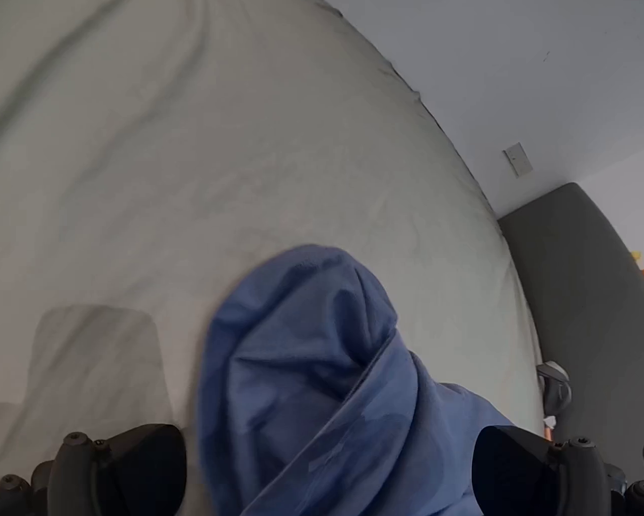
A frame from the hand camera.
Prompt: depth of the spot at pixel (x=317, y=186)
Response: The camera is 20.7 centimeters from the spot at pixel (x=317, y=186).

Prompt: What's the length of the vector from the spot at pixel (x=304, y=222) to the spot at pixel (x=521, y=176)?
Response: Just about 151.8 centimeters.

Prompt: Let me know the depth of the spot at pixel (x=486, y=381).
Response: Around 29.8 centimeters.

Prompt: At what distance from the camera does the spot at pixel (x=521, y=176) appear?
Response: I'd say 121.1 centimeters.

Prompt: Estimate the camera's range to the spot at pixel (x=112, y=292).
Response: Maybe 8.4 centimeters.

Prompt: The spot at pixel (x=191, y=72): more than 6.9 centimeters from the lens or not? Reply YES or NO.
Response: YES

